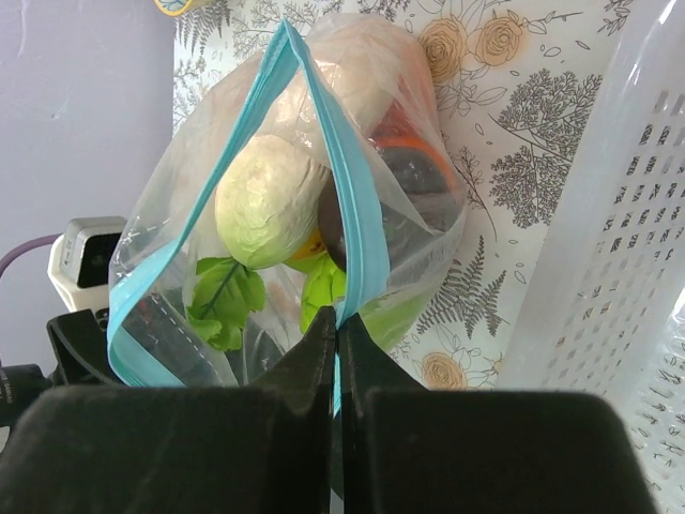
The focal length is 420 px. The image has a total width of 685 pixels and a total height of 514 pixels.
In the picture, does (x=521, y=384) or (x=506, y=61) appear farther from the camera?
(x=506, y=61)

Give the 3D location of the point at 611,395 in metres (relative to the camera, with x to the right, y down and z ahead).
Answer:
(0.154, 0.077, 0.238)

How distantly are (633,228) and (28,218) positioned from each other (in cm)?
63.6

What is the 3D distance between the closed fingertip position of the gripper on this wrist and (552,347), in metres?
0.089

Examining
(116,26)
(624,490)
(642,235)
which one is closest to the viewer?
(624,490)

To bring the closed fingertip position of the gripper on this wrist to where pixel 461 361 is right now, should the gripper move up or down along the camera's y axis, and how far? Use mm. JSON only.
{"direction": "down", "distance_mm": 56}

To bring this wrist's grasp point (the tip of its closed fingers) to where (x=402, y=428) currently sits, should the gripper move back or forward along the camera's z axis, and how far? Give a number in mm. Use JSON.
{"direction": "back", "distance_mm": 117}

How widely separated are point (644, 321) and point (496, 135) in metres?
0.134

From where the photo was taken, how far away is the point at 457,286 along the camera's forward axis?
306 mm

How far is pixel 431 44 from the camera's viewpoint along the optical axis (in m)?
0.278

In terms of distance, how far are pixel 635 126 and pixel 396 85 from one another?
0.403 feet

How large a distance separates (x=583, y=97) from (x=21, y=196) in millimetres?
602

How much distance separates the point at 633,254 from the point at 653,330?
0.078 meters

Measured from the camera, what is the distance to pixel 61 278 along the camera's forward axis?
10.67 inches

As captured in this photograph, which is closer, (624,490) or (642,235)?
(624,490)

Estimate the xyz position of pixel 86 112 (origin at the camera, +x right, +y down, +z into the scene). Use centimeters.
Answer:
(-31.9, -18.5, 51.7)

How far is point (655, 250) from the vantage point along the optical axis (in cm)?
18.6

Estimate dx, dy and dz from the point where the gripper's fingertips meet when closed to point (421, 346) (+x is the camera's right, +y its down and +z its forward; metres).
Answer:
(0.065, 0.050, 0.193)

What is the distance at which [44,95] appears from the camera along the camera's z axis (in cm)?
47.9

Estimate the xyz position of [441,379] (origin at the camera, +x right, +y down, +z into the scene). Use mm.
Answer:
(79, 94, 336)

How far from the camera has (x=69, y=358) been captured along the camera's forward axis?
23.3cm

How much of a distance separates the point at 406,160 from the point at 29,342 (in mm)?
659

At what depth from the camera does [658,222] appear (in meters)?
0.175

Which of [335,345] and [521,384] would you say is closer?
[335,345]

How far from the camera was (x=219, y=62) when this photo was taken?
453mm

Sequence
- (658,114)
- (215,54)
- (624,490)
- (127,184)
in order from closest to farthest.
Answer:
(624,490) → (658,114) → (215,54) → (127,184)

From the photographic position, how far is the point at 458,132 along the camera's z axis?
0.279 meters
